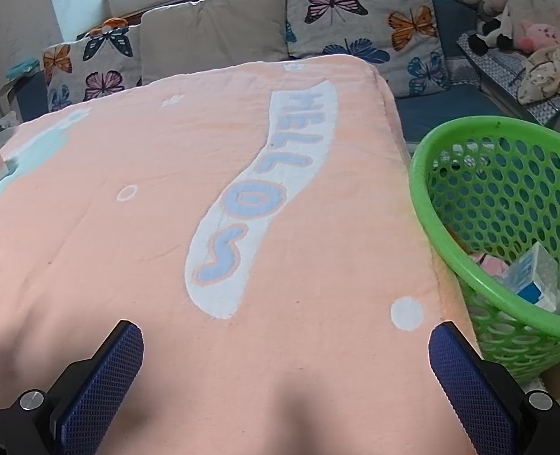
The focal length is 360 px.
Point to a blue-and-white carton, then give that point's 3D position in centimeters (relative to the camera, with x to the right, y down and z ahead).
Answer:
(534, 276), at (24.0, 4.7, 27.2)

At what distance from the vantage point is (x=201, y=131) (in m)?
0.442

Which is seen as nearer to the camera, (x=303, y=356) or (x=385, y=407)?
(x=385, y=407)

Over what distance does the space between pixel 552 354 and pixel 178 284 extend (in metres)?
0.302

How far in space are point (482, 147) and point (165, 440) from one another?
1.309 feet

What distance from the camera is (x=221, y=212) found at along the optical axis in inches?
12.12

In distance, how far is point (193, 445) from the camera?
16.1 cm

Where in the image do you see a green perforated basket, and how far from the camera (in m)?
(537, 221), 0.364 m

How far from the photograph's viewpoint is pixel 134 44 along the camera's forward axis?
1.205 m

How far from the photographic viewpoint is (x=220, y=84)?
1.899 feet

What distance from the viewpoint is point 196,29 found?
1143mm

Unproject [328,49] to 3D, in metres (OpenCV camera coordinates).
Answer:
(0.167, -0.620, 1.127)

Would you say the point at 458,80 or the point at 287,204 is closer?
the point at 287,204

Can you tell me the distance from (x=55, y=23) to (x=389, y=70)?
1.605 m

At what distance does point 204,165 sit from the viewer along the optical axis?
374 mm

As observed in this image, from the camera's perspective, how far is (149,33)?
46.52 inches

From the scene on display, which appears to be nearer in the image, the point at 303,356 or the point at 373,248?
the point at 303,356

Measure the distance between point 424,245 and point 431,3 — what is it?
1.268 m

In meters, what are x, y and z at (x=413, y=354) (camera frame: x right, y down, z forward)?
(0.075, 0.072, 0.181)
